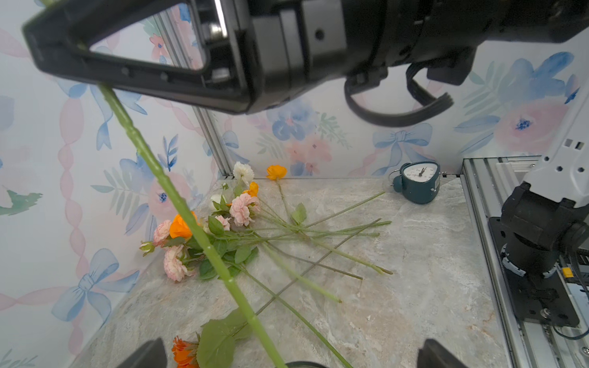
Comparing point (186,88) and point (229,219), the more distant object is point (229,219).
The 3D distance between point (186,88) and point (504,84) comes to 68.6 cm.
A straight line from point (484,5) to point (566,327) would be 45.2 cm long.
